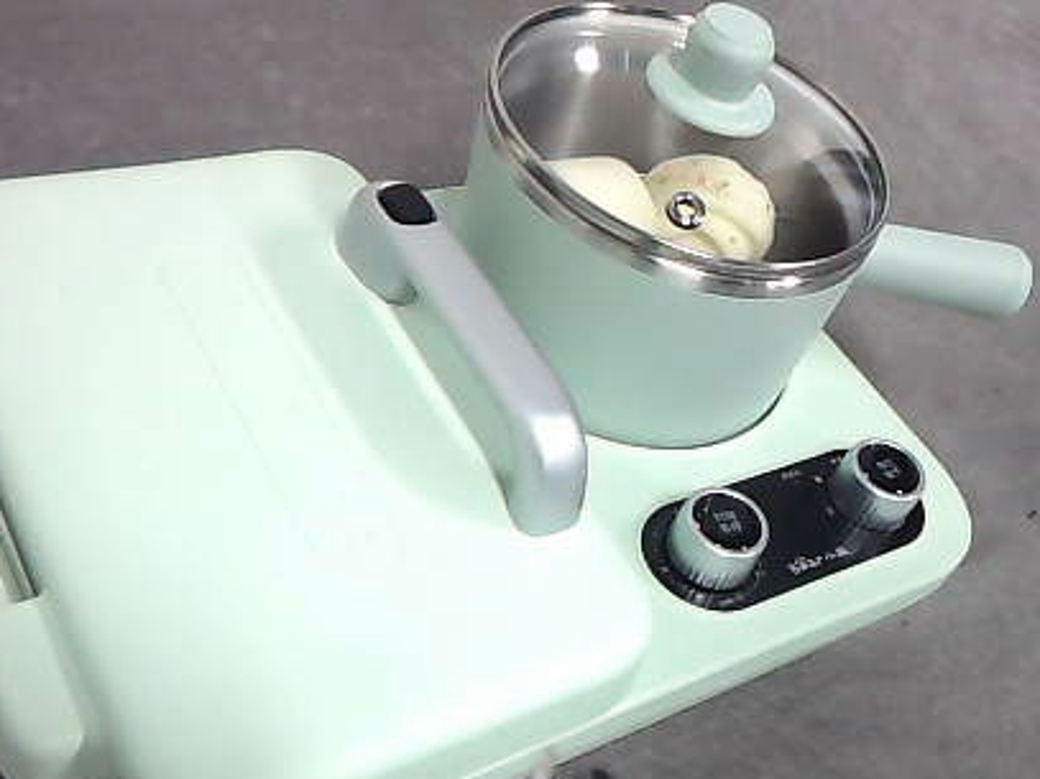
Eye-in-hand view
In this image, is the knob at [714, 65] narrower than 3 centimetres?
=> no
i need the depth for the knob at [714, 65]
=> 40.0 centimetres
